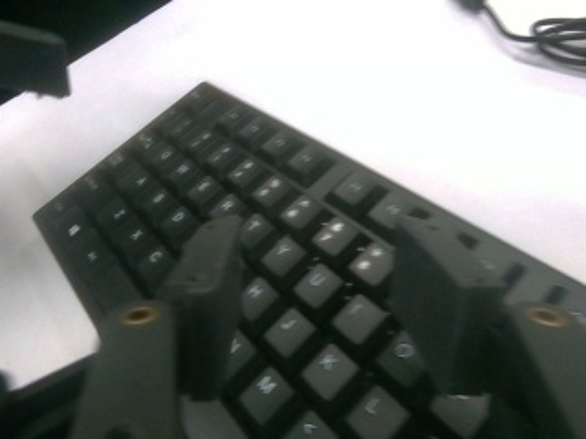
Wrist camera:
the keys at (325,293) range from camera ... 14.0 cm
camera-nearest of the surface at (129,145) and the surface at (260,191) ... The surface at (260,191)
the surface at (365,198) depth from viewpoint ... 16.0 cm
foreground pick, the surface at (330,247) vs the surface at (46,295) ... The surface at (330,247)
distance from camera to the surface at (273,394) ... 12.4 cm
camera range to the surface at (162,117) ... 22.9 cm
